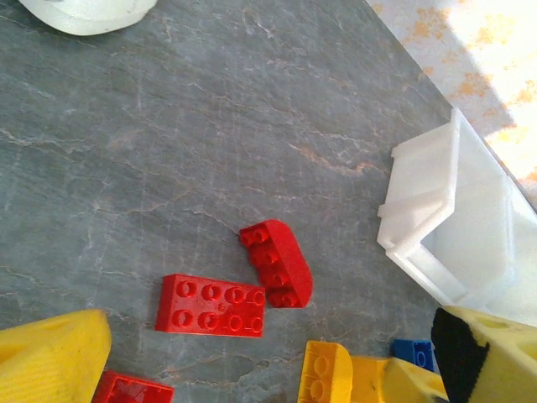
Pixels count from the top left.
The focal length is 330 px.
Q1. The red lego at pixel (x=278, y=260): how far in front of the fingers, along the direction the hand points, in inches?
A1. About 4.4 inches, forward only.

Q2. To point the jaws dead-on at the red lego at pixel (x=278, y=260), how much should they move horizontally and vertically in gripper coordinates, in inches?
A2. The sideways and vertical offset from the gripper's axis to the red lego at pixel (x=278, y=260) is 0.3 inches to the right and 2.3 inches down.

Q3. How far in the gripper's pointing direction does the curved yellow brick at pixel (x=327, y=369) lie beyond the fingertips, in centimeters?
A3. About 8.5 centimeters, forward only.

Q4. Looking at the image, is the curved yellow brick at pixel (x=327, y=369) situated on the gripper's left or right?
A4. Right, no doubt.

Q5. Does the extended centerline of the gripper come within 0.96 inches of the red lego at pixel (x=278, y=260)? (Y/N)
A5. N

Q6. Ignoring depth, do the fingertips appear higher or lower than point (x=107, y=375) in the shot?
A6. In the shot, the fingertips appear higher than point (x=107, y=375).

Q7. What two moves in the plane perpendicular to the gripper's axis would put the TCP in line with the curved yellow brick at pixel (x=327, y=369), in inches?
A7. It's 1.6 inches to the right and 5.2 inches down.

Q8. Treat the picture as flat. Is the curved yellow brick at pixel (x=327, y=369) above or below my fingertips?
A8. In the picture, the curved yellow brick at pixel (x=327, y=369) is below the fingertips.

